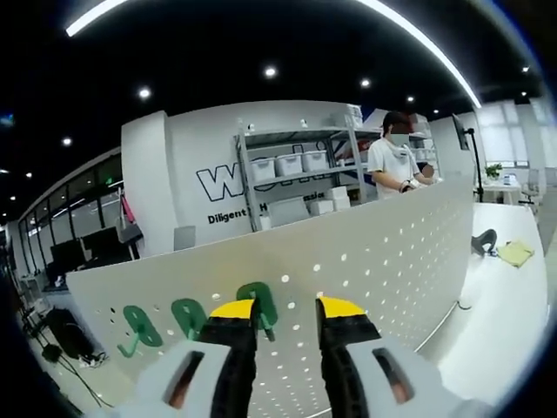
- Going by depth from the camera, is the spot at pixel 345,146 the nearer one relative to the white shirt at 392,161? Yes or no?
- No.
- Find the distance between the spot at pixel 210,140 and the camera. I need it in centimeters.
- 229.9 centimeters.
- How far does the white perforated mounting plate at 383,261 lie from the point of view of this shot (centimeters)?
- 15.9 centimeters.
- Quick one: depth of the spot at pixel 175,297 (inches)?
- 4.1 inches.
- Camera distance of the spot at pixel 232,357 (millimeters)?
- 59 millimeters.
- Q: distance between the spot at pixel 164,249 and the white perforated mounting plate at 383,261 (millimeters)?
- 2464 millimeters.
